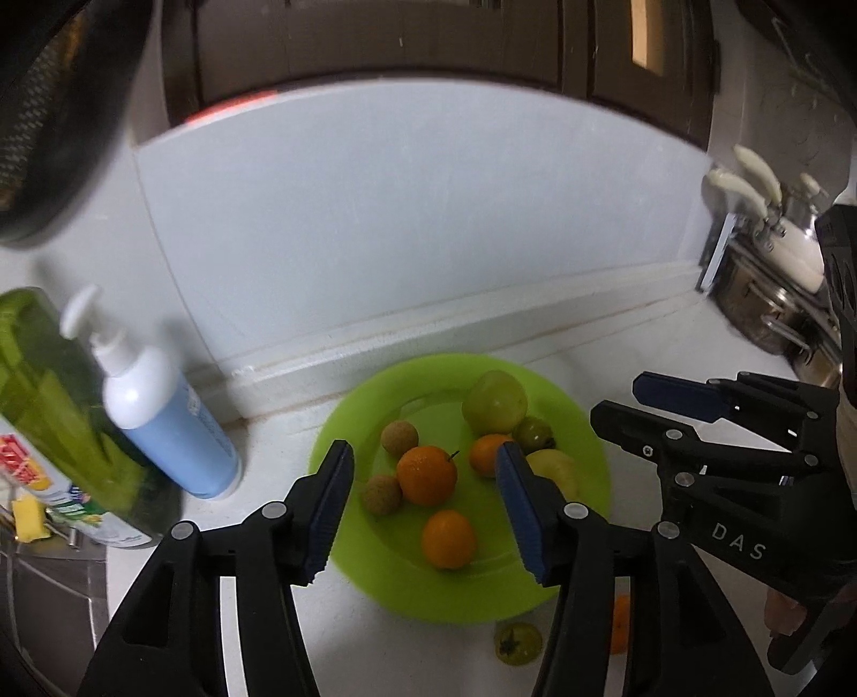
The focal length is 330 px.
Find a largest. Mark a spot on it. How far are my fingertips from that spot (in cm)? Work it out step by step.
Where the fingertips would meet: at (424, 449), depth ≈ 13.1 cm
Largest: at (427, 475), depth ≈ 19.6 cm
Ahead = object depth - fingertip depth = 19.6 - 13.1 = 6.5 cm
Right of the fingertips ≈ 0.2 cm
Down from the fingertips ≈ 3.4 cm
Total distance = √(ahead² + right² + down²) = √(6.5² + 0.2² + 3.4²) = 7.3 cm
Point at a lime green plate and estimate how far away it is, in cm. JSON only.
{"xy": [375, 585], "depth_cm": 16.3}
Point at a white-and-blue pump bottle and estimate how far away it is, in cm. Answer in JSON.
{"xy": [161, 424], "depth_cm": 14.5}
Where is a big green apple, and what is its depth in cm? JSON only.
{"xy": [494, 402], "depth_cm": 22.8}
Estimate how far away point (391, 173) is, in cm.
19.6
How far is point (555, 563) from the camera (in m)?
0.064
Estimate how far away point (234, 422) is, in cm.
26.6
